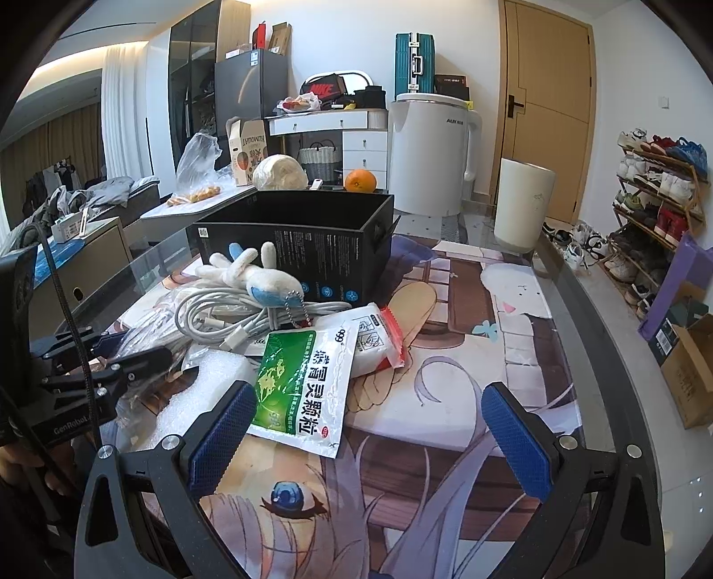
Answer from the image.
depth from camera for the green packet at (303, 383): 14.6 centimeters.
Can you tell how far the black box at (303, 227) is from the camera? 19.2 centimeters.
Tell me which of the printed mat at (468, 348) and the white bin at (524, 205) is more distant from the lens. The white bin.
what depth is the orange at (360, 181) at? 49.8 centimeters.
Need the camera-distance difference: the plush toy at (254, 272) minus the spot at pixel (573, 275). -14.2 centimeters.
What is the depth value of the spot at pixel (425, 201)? 44.5 centimeters.
